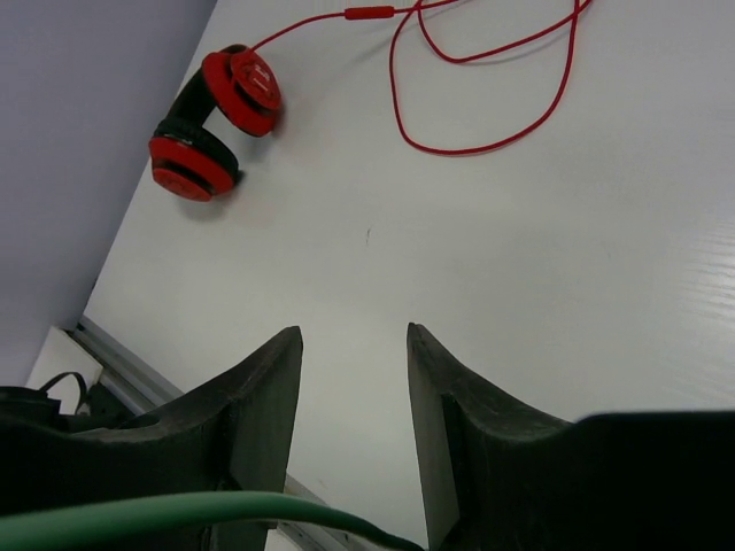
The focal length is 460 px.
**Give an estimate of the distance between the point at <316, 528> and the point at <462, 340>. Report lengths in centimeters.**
About 16.1 centimeters.

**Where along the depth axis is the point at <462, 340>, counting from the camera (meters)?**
About 0.280 meters.

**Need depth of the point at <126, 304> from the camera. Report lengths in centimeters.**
About 54.5 centimeters.

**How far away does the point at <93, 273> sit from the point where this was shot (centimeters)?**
About 66.6 centimeters.

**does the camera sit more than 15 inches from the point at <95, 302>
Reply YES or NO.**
YES.

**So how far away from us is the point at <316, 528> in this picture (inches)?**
About 11.9 inches.

